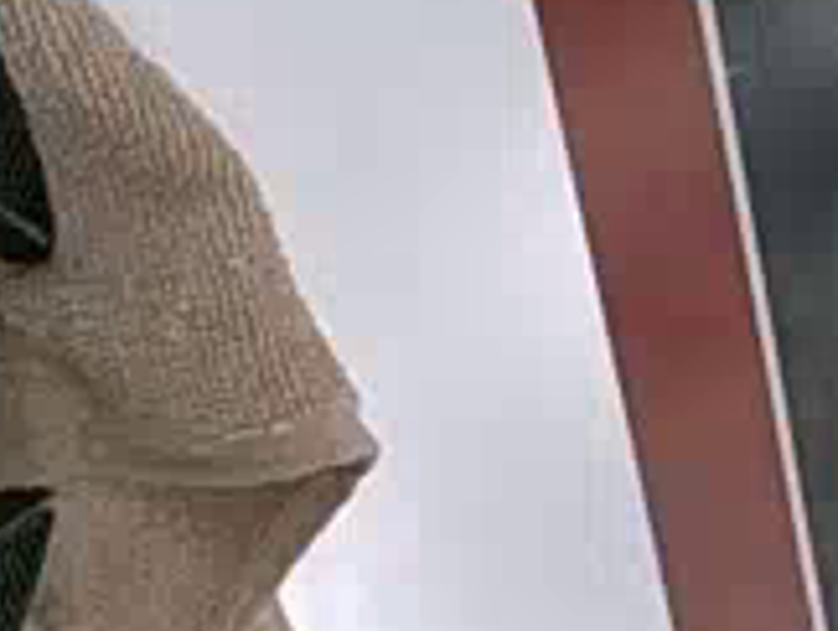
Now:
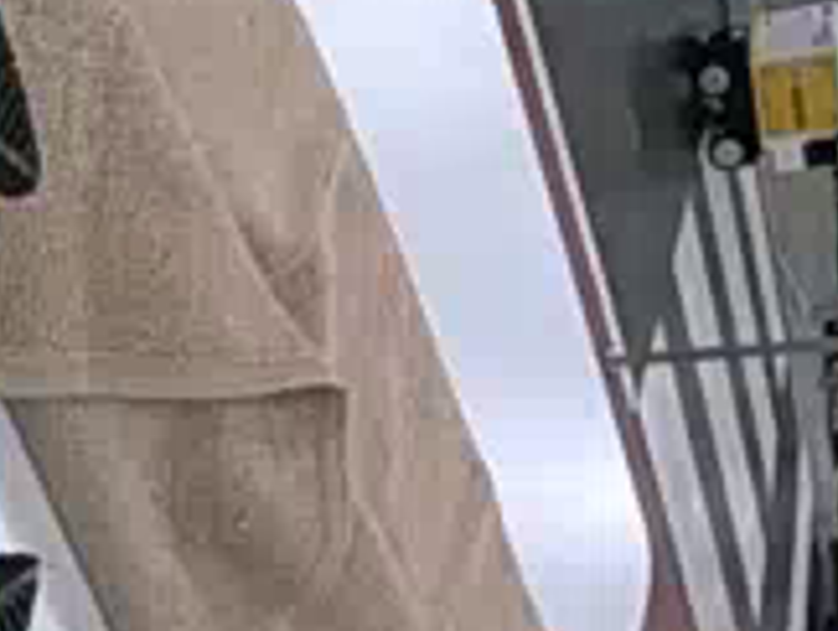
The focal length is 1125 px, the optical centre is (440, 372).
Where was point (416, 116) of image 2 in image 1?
out of view
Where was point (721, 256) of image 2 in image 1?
out of view
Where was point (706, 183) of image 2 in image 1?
out of view
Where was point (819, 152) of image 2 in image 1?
out of view
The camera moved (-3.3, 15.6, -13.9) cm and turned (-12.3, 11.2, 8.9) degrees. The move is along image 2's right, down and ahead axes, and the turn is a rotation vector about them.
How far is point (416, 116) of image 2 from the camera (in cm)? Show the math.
In image 1: out of view, so can't triangulate
Depth ~ 50.9 cm
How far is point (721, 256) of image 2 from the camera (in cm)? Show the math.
In image 1: out of view, so can't triangulate
Depth ~ 563.9 cm
